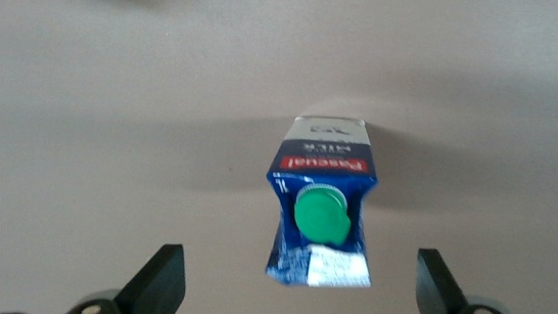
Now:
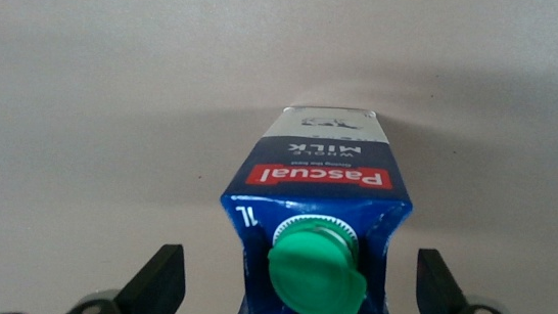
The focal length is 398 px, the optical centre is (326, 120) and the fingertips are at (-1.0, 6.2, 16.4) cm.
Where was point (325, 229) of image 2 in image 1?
[327, 193]
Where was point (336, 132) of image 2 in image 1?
[334, 136]
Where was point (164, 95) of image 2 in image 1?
[204, 107]
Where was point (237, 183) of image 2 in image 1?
[275, 167]
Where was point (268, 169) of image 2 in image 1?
[292, 159]
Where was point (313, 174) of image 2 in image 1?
[320, 163]
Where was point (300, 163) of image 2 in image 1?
[312, 156]
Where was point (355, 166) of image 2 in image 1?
[345, 158]
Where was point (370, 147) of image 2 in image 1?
[356, 147]
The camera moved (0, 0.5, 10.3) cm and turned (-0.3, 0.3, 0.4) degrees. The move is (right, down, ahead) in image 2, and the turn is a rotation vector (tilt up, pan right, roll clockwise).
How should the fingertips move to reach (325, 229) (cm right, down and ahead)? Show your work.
Same point in image 1: (327, 193)
Lens distortion: small
Corrected for the turn = (327, 193) rotated by (0.3, -0.3, -0.4) degrees = (325, 191)
Shift in y = 191 - 229 = -38 px
Pixels from centre = 191 - 120 = 71 px
Depth = (focal length * move down - pixels from centre * move ahead) / shift = (398 * 0.5 - 71 * 10.3) / (-38) = (199 - 731.3) / (-38) = -532.3 / (-38) = 14.0 cm
Right of the camera = (x - centre x) * depth / focal length = (325 - 326) * 14.0 / 398 = 0.0 cm
Down from the camera = (y - centre y) * depth / focal length = (229 - 120) * 14.0 / 398 = 3.8 cm
From the fingertips = (right, down, depth) - fingertips = (0.0, 3.8, 14.0) - (-1.0, 6.2, 16.4) = (1.0, -2.4, -2.4) cm
Between the fingers? no
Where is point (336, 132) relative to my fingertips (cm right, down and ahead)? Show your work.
Same point in image 1: (334, 136)
Lens distortion: small
Corrected for the turn = (334, 136) rotated by (0.3, -0.3, -0.4) degrees = (332, 134)
Shift in x = 332 - 336 = -4 px, too small to triangulate
Depth by eye ≈ 23.4 cm
Right of the camera = (x - centre x) * depth / focal length = (336 - 326) * 23.4 / 398 = 0.6 cm
Down from the camera = (y - centre y) * depth / focal length = (132 - 120) * 23.4 / 398 = 0.7 cm
From the fingertips = (right, down, depth) - fingertips = (0.6, 0.7, 23.4) - (-1.0, 6.2, 16.4) = (1.6, -5.5, 7.0) cm
Between the fingers? no
